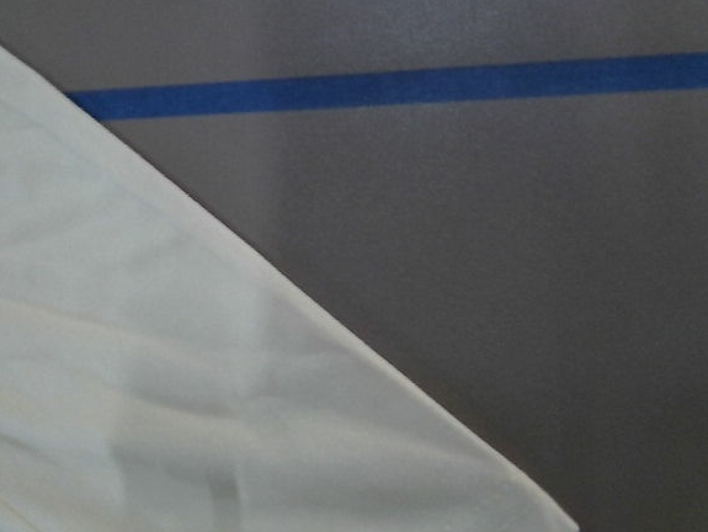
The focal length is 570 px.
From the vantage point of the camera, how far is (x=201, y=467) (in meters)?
0.158

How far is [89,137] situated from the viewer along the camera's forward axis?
0.174 m

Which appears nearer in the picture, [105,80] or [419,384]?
[419,384]

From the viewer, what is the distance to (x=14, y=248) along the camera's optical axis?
174mm

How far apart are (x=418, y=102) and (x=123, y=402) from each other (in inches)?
4.76

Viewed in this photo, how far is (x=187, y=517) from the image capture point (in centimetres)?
15.7

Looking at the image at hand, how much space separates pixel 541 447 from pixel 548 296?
4.0 centimetres

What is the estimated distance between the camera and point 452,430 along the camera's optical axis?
0.497 ft

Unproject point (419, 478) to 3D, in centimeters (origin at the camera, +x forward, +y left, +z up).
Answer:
(15.1, -1.7, -5.6)

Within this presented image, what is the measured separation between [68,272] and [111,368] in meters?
0.032

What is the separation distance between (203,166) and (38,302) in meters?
0.065

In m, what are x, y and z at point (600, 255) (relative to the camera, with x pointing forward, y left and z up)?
(0.153, -0.066, 0.003)

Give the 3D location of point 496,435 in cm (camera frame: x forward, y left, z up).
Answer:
(15.1, -3.8, -4.5)

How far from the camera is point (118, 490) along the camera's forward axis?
0.160 meters

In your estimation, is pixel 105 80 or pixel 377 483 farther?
pixel 105 80

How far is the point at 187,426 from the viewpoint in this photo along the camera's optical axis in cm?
16.1

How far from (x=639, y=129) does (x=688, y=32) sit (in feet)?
0.101

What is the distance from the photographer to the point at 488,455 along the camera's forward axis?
0.150 m

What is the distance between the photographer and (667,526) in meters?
0.144

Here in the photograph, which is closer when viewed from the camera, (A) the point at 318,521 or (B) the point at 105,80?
(A) the point at 318,521

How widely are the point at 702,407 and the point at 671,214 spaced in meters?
0.050
